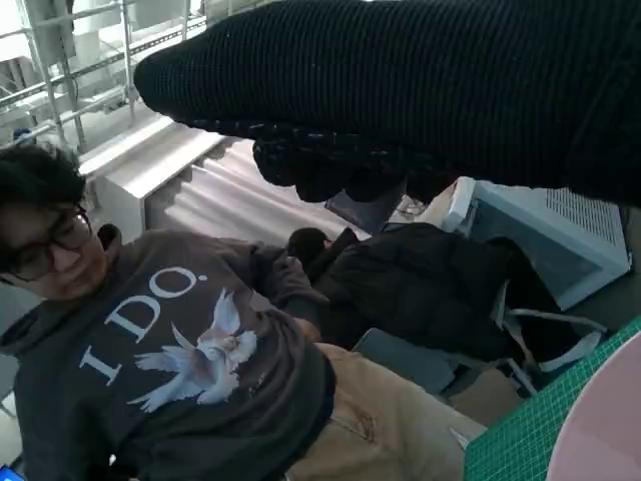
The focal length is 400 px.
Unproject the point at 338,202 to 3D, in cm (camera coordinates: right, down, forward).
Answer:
(9.9, -19.5, 217.4)

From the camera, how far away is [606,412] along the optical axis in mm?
216

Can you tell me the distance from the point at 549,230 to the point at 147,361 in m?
1.514

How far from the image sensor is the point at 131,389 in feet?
1.820

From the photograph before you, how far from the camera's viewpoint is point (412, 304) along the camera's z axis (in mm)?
1190

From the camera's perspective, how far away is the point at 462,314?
1153 millimetres

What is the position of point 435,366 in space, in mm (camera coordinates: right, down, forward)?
(379, 416, 1316)

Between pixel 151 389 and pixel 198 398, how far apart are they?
0.066m

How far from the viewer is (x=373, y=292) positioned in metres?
1.247

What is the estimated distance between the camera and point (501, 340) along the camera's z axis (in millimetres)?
1143

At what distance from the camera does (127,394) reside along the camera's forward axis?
0.553 m

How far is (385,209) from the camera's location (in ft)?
6.787

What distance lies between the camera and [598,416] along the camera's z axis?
8.50 inches

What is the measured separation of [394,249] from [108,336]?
893 mm

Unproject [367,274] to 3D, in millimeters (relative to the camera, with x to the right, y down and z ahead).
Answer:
(151, 111, 1281)
